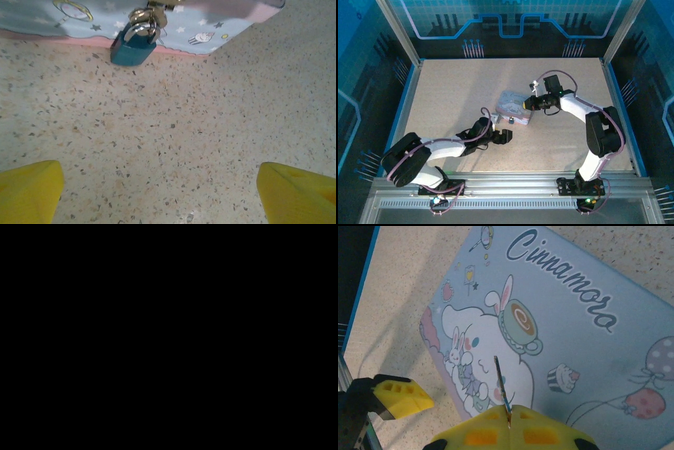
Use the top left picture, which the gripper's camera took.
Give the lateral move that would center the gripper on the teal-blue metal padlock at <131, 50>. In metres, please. left by 0.018
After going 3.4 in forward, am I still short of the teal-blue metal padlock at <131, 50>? No.
